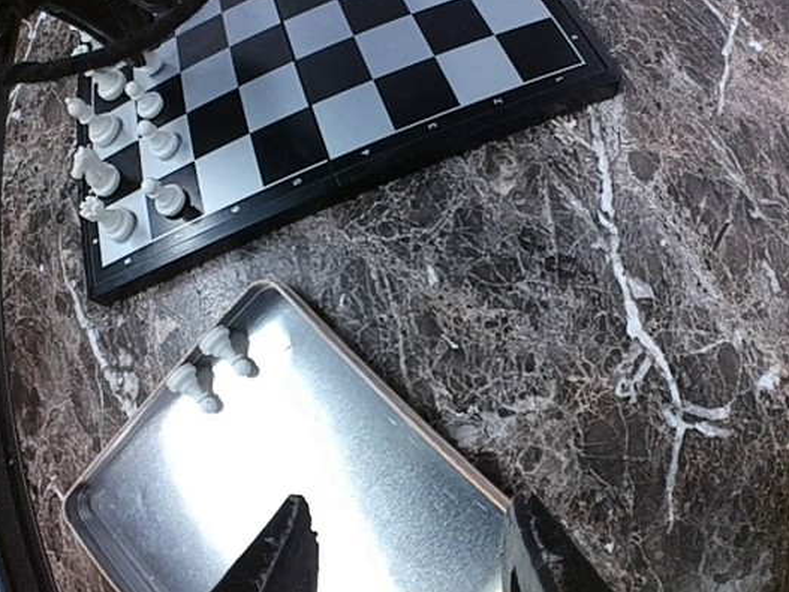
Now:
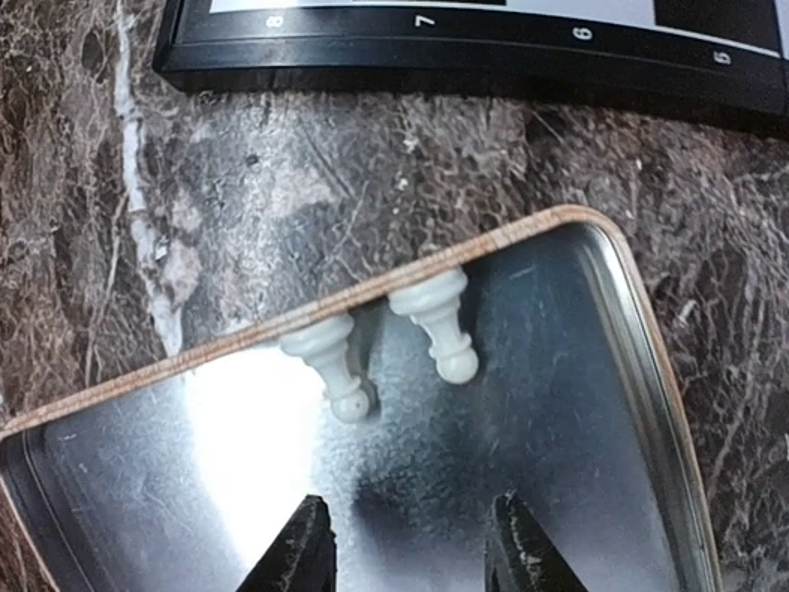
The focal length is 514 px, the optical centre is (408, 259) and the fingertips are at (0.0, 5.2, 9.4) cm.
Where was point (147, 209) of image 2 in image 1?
[108, 364]
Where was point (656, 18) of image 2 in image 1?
[263, 182]
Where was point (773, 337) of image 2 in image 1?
[400, 289]
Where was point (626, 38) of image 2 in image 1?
[253, 200]
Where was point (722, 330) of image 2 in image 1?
[366, 300]
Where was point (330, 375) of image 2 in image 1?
[191, 392]
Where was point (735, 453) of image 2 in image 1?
[410, 357]
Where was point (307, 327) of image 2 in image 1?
[172, 373]
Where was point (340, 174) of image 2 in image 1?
[178, 313]
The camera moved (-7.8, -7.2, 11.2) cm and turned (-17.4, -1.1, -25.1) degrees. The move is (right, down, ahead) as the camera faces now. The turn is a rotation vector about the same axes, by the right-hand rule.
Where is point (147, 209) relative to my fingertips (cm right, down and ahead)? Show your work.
Match in image 1: (108, 364)
Lens distortion: large, but it mostly cancels out here
With the camera's turn undone = (108, 364) rotated by (17.4, 1.1, 25.1) degrees = (132, 74)
Parallax in y = 74 − 209 = -135 px
Pixels from centre = 74 − 259 = -185 px
Depth = (focal length × move down − pixels from centre × move ahead) / parallax = (514 × (-7.2) − (-185) × 11.2) / (-135) = (-3700.8 − (-2072)) / (-135) = -1628.8 / (-135) = 12.1 cm
Right of the camera ≈ -6.7 cm
Down from the camera ≈ -1.3 cm
Offset = (right, down, depth) − fingertips = (-6.7, -1.3, 12.1) − (0.0, 5.2, 9.4) = (-6.7, -6.5, 2.7) cm
Between the fingers? no
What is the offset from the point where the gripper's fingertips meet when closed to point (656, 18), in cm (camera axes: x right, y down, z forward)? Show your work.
Match in image 1: (263, 182)
Lens distortion: too large to triangulate
Depth by eye ≈ 9.1 cm
Right of the camera ≈ 5.2 cm
Down from the camera ≈ -5.0 cm
Offset = (right, down, depth) − fingertips = (5.2, -5.0, 9.1) − (0.0, 5.2, 9.4) = (5.2, -10.2, -0.3) cm
Between the fingers? no
